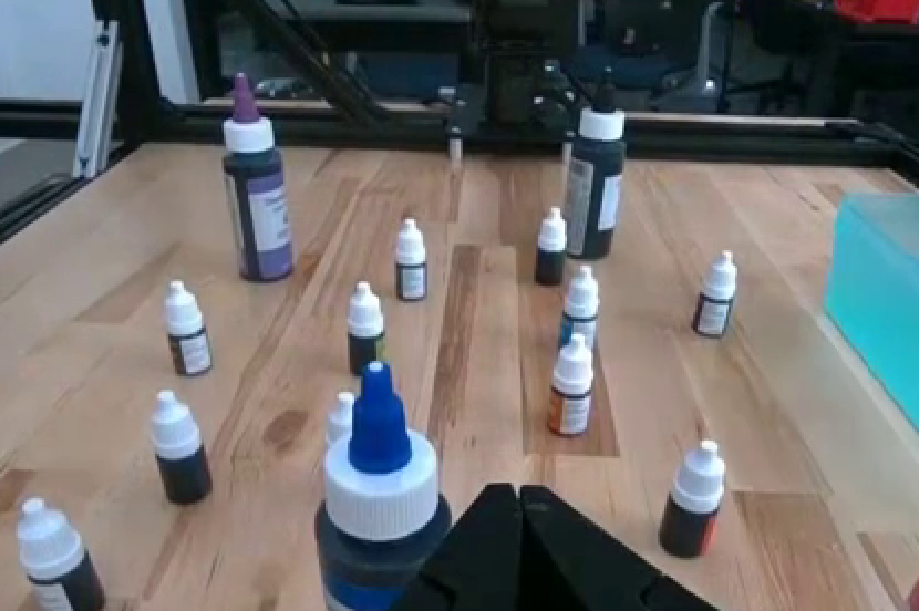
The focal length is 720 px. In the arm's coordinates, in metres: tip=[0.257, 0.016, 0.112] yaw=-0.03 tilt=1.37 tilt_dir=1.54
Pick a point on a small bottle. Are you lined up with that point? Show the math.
Small bottle: pixel (56, 563)
Going straight down, the gripper lands: below the image
Offset right in the image ~ -0.141 m
Offset up in the image ~ 0.083 m
Image right, in the arm's axes = (cos(yaw), sin(yaw)) = (cos(-0.03), sin(-0.03)) = (1.000, -0.030)
Image up, in the arm's axes = (-sin(yaw), cos(yaw)) = (0.030, 1.000)
Move = offset right * image right + offset up * image up = -0.141 * (1.000, -0.030) + 0.083 * (0.030, 1.000) = (-0.139, 0.087) m
Target = tip + move = (0.257, 0.016) + (-0.139, 0.087) = (0.118, 0.103) m
Distance to move = sqrt((-0.139)**2 + 0.087**2) = 0.164 m
Lined up (within 0.02 m)? 0.164 >= 0.02, so no
